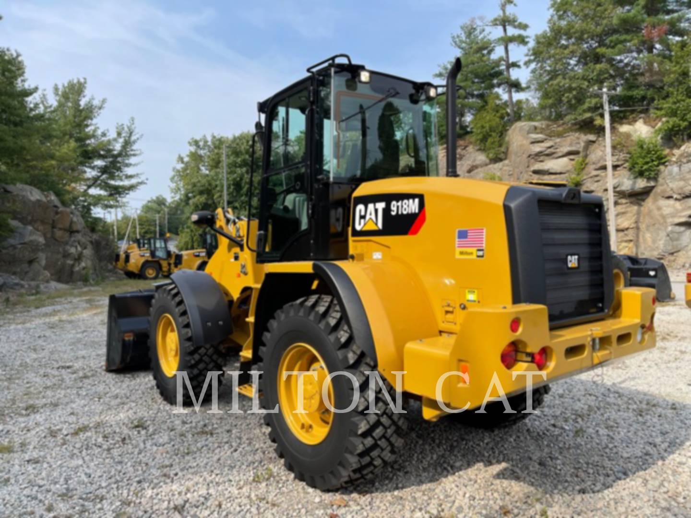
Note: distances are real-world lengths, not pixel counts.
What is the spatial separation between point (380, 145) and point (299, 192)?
736mm

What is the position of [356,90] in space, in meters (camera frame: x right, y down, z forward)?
(0.08, -1.27, 3.85)

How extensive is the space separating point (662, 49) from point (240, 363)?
32676 millimetres

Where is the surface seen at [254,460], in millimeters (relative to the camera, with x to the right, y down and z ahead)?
(-644, 1430, 3605)

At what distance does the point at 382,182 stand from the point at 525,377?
1.66 metres

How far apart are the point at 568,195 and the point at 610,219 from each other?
24274mm

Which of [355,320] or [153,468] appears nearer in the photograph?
[355,320]

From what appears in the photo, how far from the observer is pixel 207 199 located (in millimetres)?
37719

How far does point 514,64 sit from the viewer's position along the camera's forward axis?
37438 millimetres

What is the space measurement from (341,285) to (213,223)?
1.99 m

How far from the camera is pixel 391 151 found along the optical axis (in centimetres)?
402

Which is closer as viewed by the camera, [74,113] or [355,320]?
[355,320]

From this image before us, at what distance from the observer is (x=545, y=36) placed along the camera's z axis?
32406 millimetres

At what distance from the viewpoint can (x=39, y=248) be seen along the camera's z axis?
20.6 meters

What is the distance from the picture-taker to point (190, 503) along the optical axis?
119 inches

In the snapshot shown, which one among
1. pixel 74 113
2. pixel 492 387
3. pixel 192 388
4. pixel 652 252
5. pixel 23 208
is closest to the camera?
pixel 492 387

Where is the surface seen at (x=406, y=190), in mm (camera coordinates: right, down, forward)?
(391, -443, 3275)

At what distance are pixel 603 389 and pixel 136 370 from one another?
532 cm

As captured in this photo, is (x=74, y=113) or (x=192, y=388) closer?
(x=192, y=388)

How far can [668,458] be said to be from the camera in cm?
369

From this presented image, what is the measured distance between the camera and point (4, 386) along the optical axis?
5613mm

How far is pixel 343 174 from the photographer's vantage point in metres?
3.81

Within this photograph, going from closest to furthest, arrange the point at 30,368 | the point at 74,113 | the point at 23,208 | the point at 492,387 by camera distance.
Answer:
1. the point at 492,387
2. the point at 30,368
3. the point at 23,208
4. the point at 74,113
